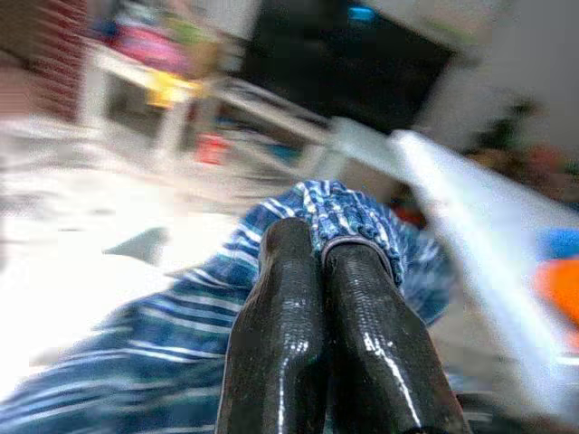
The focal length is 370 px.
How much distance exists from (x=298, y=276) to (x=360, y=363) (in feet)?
0.06

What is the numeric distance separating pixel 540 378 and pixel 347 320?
0.49m

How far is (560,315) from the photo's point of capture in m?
0.50

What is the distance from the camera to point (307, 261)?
0.07 metres

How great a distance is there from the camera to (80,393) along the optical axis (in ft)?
0.43

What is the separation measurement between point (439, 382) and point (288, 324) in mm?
24

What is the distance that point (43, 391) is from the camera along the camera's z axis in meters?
0.14

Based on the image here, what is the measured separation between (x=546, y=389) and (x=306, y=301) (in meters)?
0.49

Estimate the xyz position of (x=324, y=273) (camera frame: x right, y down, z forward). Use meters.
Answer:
(0.007, 0.011, 0.075)

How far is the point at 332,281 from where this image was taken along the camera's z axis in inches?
2.77

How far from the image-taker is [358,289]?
6.5cm

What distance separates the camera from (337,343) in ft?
0.20

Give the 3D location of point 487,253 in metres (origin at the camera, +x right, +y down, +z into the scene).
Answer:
(0.316, 0.058, 0.597)

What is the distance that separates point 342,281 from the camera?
6.9cm

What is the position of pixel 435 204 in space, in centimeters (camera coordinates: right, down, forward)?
(30.2, -2.8, 77.8)

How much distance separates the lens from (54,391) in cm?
13.4
